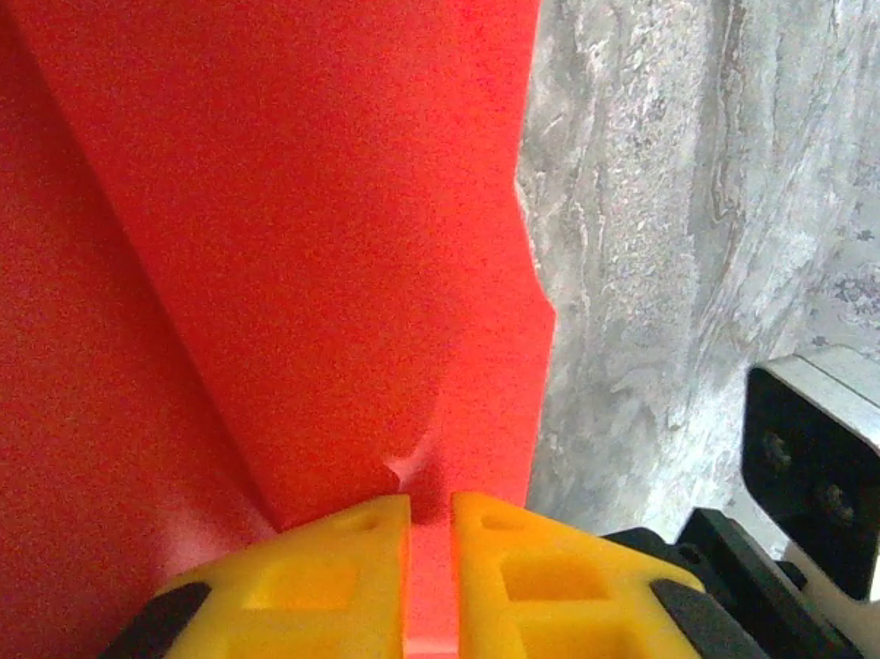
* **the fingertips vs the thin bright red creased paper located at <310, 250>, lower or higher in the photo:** lower
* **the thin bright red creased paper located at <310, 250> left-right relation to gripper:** left
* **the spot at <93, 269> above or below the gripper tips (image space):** above
